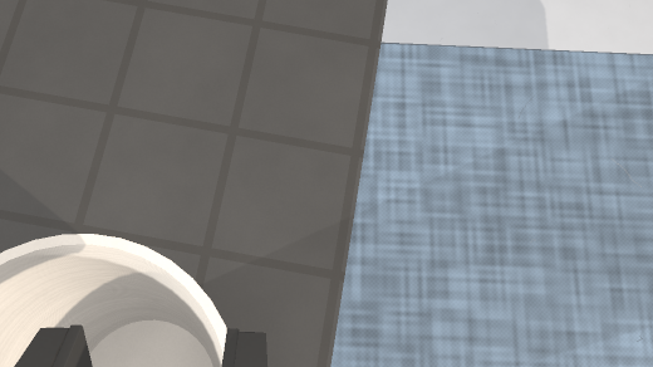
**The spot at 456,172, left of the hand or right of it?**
Right!

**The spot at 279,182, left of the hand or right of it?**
Right!

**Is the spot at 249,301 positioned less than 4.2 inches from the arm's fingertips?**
no

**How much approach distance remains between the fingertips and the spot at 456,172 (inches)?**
6.3 inches more.

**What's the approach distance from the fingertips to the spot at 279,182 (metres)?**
The spot at 279,182 is 0.152 metres ahead.

